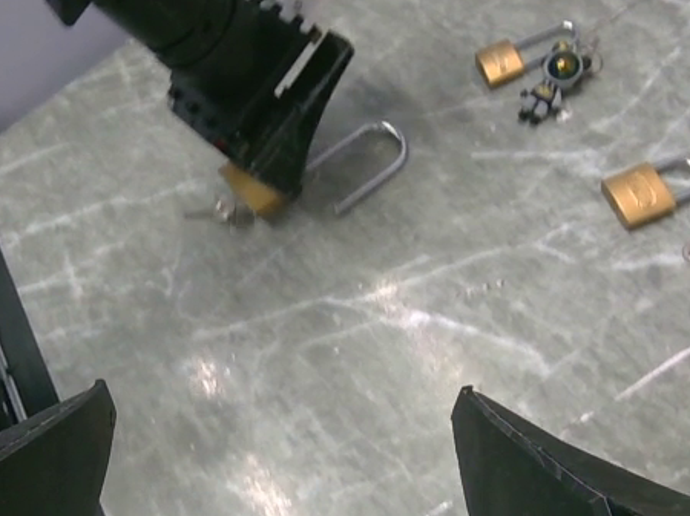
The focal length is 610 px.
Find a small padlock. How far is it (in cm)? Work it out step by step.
Pixel: (637, 193)
Edges: (645, 163), (667, 215)
Span in the image = sqrt((667 - 645)^2 + (215 - 163)^2) = 56 px
Actual span: about 3.8 cm
Depth = focal length * actual span / span in the image = 610 * 3.8 / 56 = 41.4 cm
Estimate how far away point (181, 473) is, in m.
0.425
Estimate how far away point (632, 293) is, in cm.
37.9
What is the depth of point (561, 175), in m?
0.415
